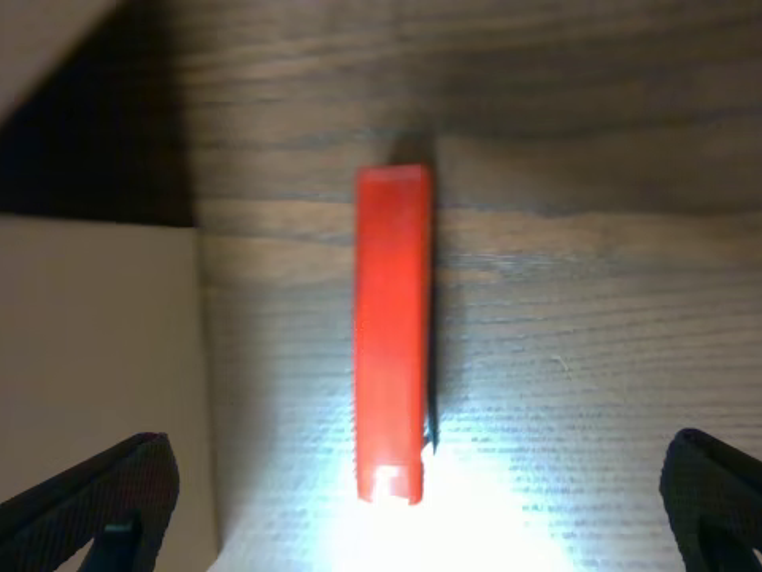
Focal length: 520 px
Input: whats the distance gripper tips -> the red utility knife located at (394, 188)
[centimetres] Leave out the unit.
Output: 8.7
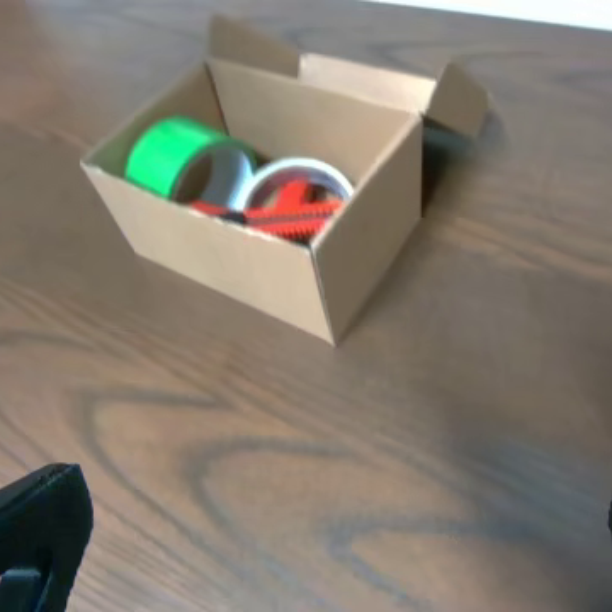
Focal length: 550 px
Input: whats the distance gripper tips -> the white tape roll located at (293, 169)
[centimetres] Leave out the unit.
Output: 34.0
